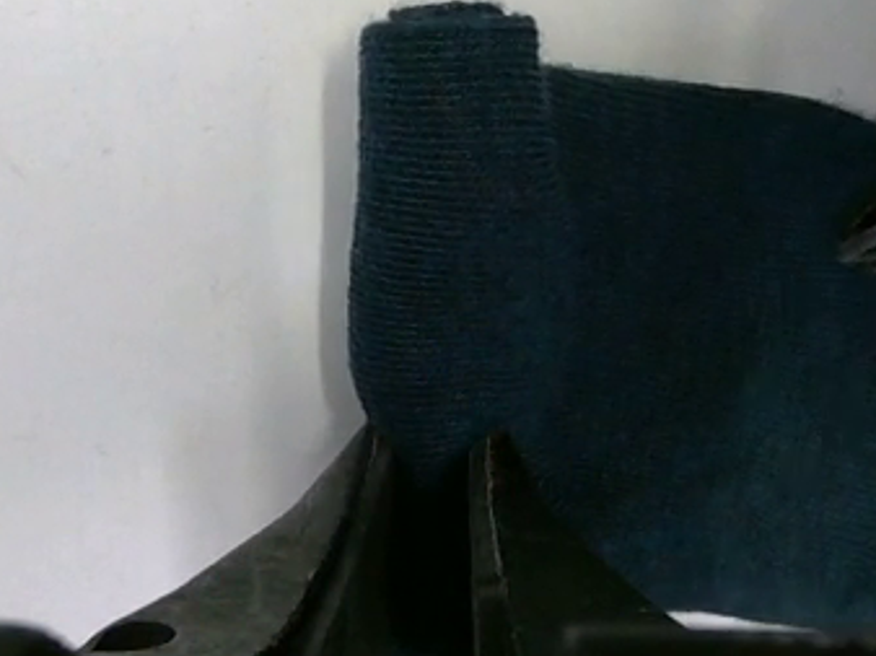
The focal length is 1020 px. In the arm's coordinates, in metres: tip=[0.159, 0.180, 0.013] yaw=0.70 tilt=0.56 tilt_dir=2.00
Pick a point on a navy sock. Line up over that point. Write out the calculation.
Navy sock: at (786, 408)
Spot straight below the gripper: (432, 447)
Offset right in the picture ≈ 0.053 m
Offset up in the picture ≈ 0.004 m
Picture right, in the arm's axes = (cos(yaw), sin(yaw)) = (cos(0.70), sin(0.70)) = (0.765, 0.644)
Picture up, in the arm's axes = (-sin(yaw), cos(yaw)) = (-0.644, 0.765)
Move = offset right × picture right + offset up × picture up = 0.053 × (0.765, 0.644) + 0.004 × (-0.644, 0.765) = (0.038, 0.037) m
New position = tip + move = (0.159, 0.180) + (0.038, 0.037) = (0.197, 0.217) m
Distance to move = √(0.038² + 0.037²) = 0.053 m
Already lined up (within 0.02 m)? 0.053 ≥ 0.02, so no
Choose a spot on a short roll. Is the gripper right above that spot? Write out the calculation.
Short roll: at (449, 224)
Spot straight below the gripper: (432, 447)
Offset right in the picture ≈ 0.001 m
Offset up in the picture ≈ 0.037 m
Picture right, in the arm's axes = (cos(yaw), sin(yaw)) = (cos(0.70), sin(0.70)) = (0.765, 0.644)
Picture up, in the arm's axes = (-sin(yaw), cos(yaw)) = (-0.644, 0.765)
Move = offset right × picture right + offset up × picture up = 0.001 × (0.765, 0.644) + 0.037 × (-0.644, 0.765) = (-0.023, 0.029) m
New position = tip + move = (0.159, 0.180) + (-0.023, 0.029) = (0.136, 0.209) m
Distance to move = √((-0.023)² + 0.029²) = 0.037 m
Lined up (within 0.02 m)? 0.037 ≥ 0.02, so no
